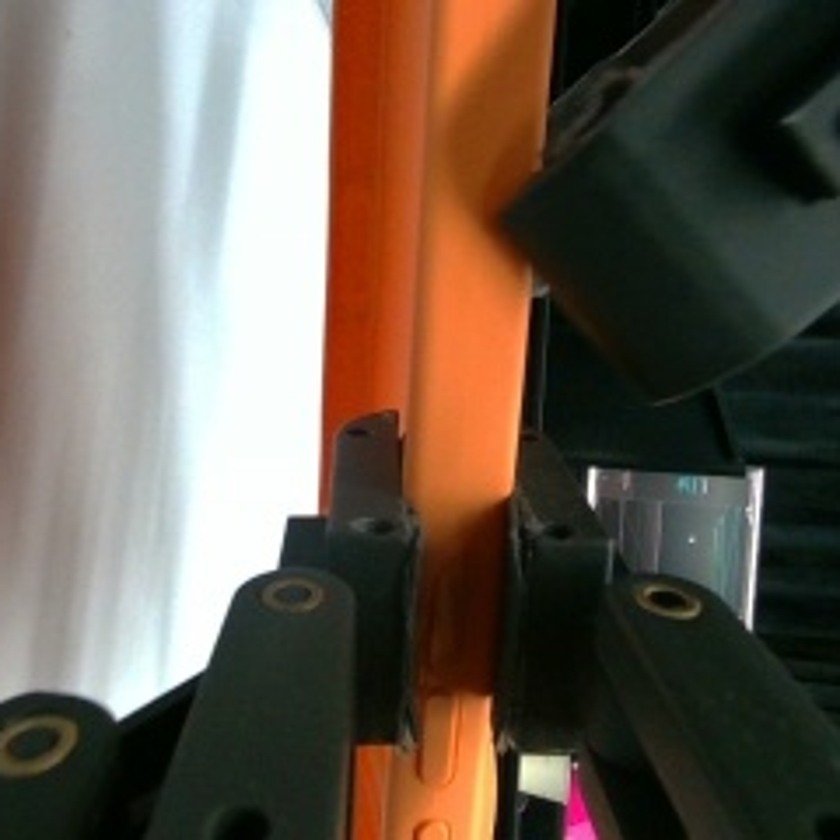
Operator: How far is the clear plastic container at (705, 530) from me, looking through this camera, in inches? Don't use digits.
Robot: fifty-six inches
